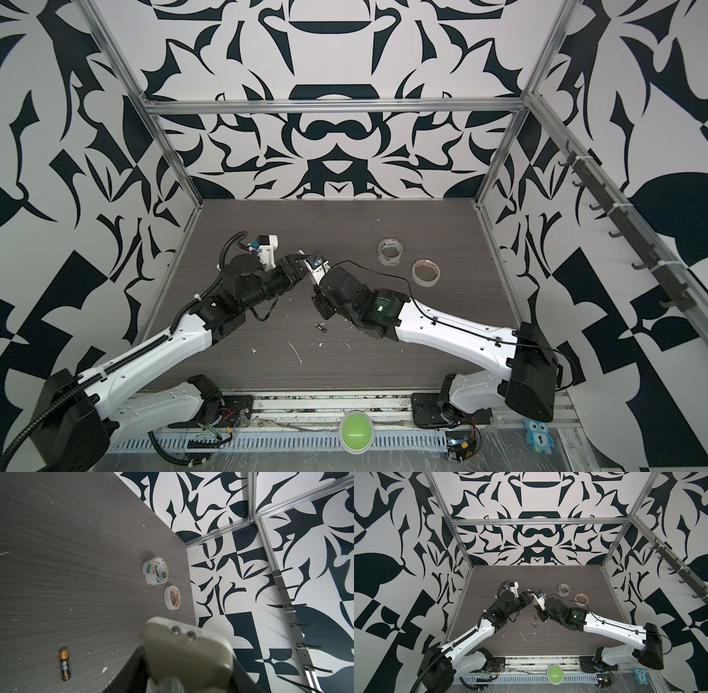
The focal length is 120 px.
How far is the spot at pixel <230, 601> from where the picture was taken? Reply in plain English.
From where the picture was taken, the spot at pixel <230, 601> is about 70 cm away.
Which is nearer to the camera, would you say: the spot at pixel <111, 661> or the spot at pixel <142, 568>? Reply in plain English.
Comparing the spot at pixel <111, 661> and the spot at pixel <142, 568>, the smaller distance from the camera belongs to the spot at pixel <111, 661>.
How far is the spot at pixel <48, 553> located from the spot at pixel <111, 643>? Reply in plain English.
Measured point to point, the spot at pixel <48, 553> and the spot at pixel <111, 643> are 20 cm apart.
